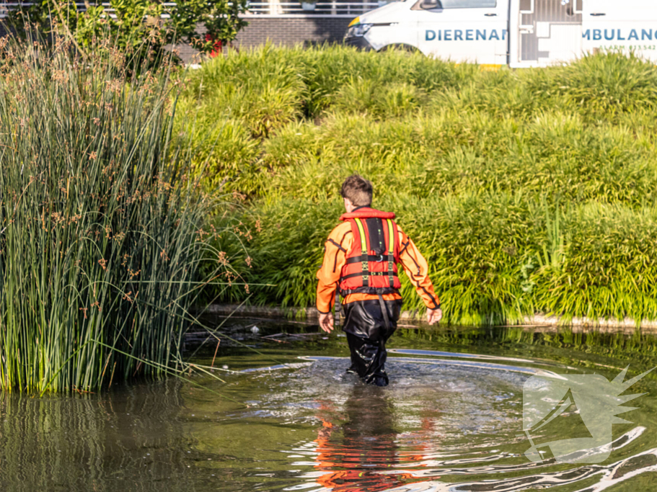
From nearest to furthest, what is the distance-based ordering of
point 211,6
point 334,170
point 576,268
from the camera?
point 576,268
point 334,170
point 211,6

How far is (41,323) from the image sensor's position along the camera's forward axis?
11201mm

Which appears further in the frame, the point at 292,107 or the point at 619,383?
the point at 292,107

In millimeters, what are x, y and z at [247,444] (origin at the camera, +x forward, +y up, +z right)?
(9966, -1150, -468)

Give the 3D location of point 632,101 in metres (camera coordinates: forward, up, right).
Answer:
(24.95, 2.09, 4.40)

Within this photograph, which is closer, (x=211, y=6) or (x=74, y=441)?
(x=74, y=441)

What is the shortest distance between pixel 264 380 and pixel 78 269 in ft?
7.65

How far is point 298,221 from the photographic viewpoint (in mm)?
20170

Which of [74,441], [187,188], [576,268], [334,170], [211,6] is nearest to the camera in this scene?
[74,441]

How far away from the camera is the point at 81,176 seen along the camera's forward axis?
11.2 metres

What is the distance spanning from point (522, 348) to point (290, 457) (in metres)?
5.97

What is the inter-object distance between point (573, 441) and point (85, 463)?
288 cm

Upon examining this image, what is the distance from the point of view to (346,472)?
9032mm

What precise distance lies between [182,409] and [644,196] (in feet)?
33.6

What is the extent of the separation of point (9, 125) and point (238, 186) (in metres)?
11.8

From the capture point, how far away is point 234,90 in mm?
26227

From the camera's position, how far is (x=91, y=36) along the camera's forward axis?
26.4m

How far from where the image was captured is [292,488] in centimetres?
855

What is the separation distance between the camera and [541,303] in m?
18.1

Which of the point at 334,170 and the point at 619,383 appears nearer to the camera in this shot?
the point at 619,383

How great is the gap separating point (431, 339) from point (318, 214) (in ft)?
15.2

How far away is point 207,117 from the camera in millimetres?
24288

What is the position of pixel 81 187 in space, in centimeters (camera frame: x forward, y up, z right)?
(1117, 38, -160)
